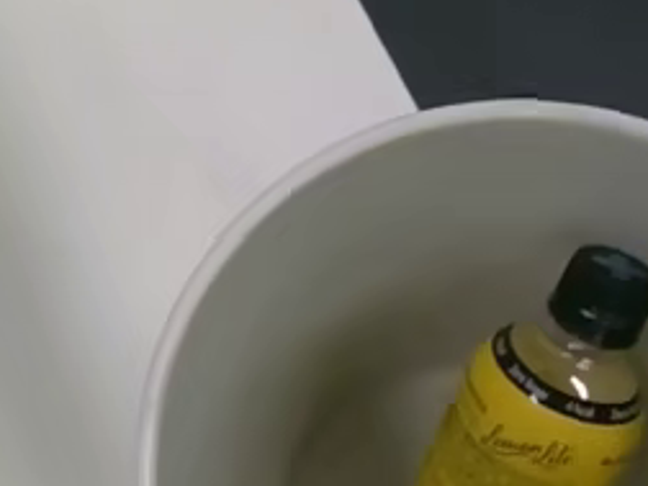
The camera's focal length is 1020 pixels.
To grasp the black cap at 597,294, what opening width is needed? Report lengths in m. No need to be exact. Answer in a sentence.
The span of the black cap at 597,294 from edge to edge is 0.03m.
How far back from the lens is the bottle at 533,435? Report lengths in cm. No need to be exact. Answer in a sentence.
From where the picture was taken, the bottle at 533,435 is about 34cm away.
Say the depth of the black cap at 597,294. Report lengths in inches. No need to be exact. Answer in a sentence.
The z-distance from the camera to the black cap at 597,294 is 13in.
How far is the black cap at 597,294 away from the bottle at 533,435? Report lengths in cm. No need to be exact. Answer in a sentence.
Going straight from the black cap at 597,294 to the bottle at 533,435 covers 5cm.
